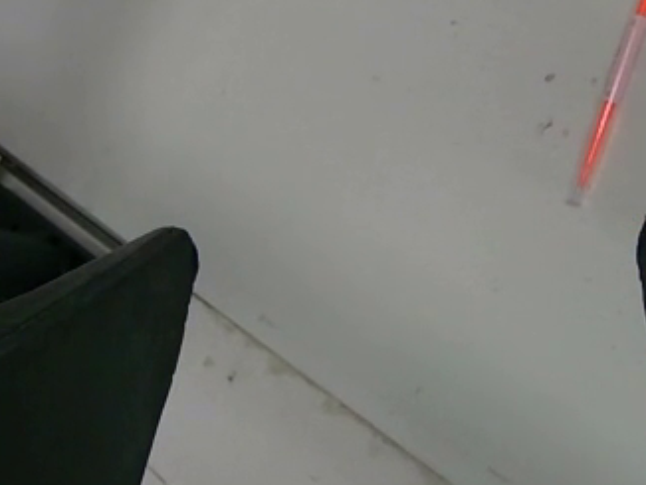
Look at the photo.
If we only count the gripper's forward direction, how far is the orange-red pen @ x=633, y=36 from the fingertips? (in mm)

Around 220 mm to go.

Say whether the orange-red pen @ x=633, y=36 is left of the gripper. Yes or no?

no

